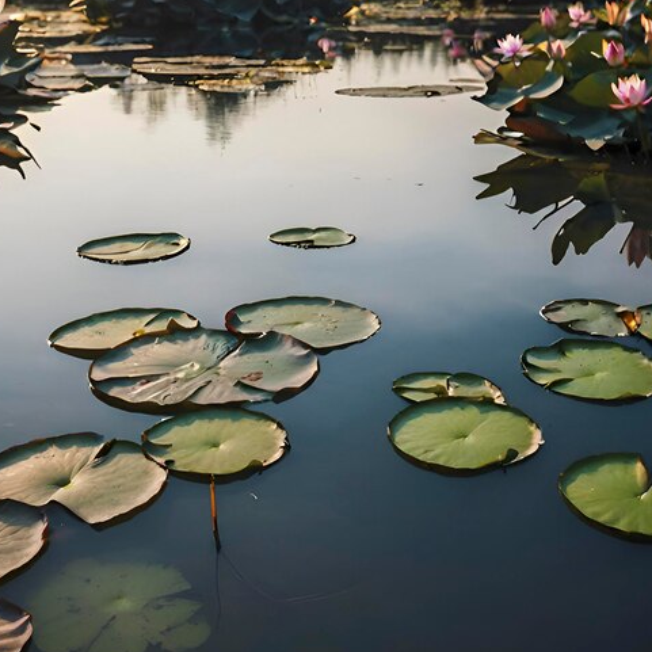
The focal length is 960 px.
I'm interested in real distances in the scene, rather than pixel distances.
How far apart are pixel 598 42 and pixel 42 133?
2.48 m

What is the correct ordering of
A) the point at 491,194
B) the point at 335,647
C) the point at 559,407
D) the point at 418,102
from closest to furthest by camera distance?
the point at 335,647 < the point at 559,407 < the point at 491,194 < the point at 418,102

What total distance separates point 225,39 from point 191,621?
23.2ft

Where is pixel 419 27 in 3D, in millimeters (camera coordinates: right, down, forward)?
(875, -2794, 8875)

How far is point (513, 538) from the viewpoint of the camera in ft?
4.84

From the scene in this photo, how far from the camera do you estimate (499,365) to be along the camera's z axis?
6.71ft

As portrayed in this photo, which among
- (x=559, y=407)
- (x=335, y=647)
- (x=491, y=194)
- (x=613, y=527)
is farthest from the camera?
(x=491, y=194)

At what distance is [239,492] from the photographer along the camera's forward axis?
1.61m

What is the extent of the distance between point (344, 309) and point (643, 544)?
100cm

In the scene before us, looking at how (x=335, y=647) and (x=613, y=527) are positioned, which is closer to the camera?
(x=335, y=647)

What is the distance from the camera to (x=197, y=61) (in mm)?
6436

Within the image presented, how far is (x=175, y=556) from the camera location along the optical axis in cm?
143

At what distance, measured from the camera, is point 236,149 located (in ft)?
13.2

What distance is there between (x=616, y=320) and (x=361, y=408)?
712mm

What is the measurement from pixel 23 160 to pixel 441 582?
9.96ft

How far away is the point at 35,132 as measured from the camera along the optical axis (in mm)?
4417

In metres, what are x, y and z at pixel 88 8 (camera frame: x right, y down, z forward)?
(-2.12, -2.84, 8.57)

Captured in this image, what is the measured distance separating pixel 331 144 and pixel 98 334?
217 centimetres

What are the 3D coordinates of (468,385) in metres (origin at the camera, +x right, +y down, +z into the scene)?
(0.28, 0.12, 1.90)

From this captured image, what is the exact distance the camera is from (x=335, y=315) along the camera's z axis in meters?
2.25

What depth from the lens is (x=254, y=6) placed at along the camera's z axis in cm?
814

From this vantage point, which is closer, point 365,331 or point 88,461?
point 88,461

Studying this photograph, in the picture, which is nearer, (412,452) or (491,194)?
(412,452)
